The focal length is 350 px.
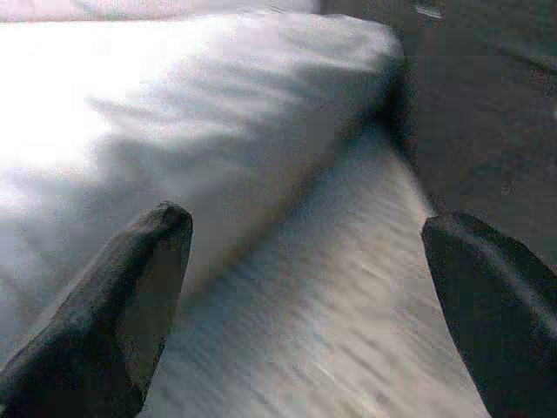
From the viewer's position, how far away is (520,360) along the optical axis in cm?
6.3

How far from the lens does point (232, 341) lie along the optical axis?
25.4 cm

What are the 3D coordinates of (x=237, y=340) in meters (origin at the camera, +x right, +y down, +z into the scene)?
(-0.029, 0.098, 0.254)

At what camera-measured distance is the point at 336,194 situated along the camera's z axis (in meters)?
0.388

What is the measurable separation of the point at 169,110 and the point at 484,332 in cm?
22.4

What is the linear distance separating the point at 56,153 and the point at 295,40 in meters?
0.273

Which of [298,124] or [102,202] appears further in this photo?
[298,124]

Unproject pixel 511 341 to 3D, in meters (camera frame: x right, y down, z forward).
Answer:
(0.043, 0.025, 0.065)

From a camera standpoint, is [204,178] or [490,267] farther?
[204,178]

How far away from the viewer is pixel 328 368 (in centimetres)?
23.7

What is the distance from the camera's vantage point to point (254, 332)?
10.23 inches

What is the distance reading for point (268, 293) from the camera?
28.7 centimetres

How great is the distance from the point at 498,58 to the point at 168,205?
26.9 centimetres

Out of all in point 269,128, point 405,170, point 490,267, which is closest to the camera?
point 490,267

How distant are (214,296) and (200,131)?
131mm

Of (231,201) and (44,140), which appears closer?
(44,140)

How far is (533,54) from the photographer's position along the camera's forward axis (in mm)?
223

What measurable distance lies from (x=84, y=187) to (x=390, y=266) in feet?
0.789

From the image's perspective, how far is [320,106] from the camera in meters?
0.347

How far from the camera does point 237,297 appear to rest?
0.284 m

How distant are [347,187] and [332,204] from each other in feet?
0.119

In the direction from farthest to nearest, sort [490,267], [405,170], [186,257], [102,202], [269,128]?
1. [405,170]
2. [269,128]
3. [102,202]
4. [186,257]
5. [490,267]

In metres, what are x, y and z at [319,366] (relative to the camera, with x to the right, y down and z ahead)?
(0.028, 0.109, 0.239)
